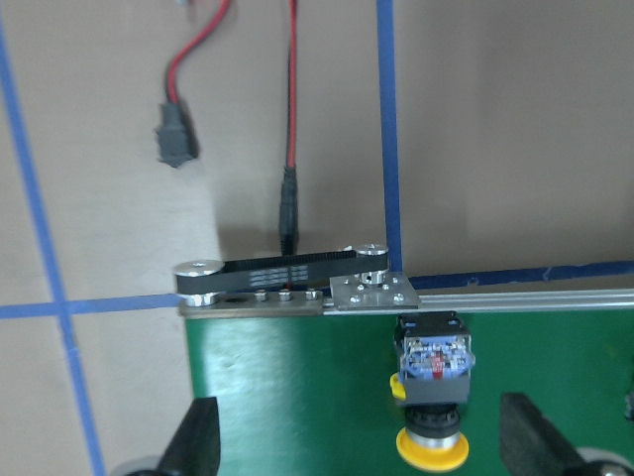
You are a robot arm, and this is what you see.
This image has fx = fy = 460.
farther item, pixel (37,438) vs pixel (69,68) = pixel (37,438)
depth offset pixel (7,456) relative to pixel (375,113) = 6.0 cm
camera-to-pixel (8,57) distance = 28.7 cm
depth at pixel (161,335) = 33.1 cm
